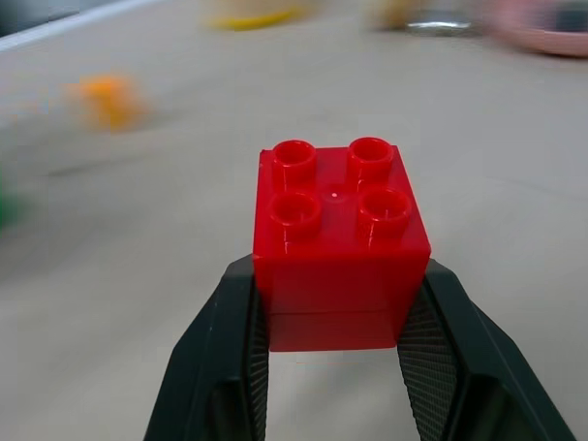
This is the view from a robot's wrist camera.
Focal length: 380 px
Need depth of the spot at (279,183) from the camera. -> 81 mm
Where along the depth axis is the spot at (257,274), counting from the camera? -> 71 mm
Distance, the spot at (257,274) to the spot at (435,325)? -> 32 mm
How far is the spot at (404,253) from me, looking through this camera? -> 67 mm
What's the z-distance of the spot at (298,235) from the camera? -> 69 mm
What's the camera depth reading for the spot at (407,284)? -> 73 mm
